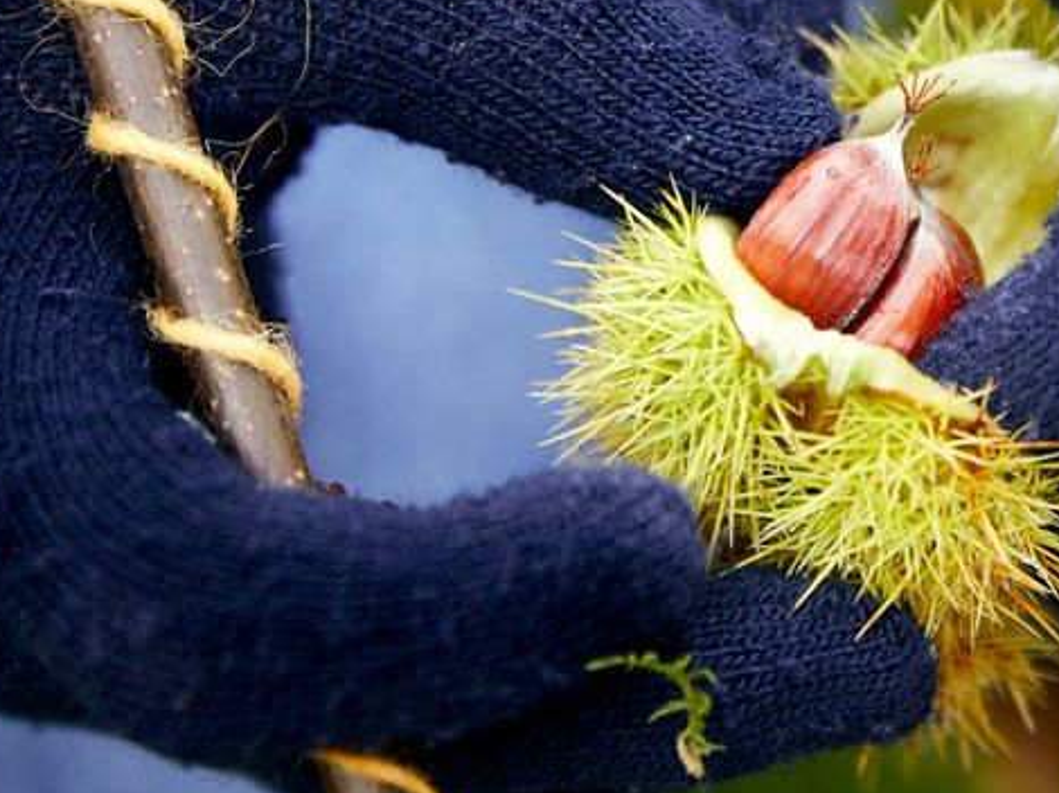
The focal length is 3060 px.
the spiky chestnut husk located at (848, 402) depth value: 0.336 m
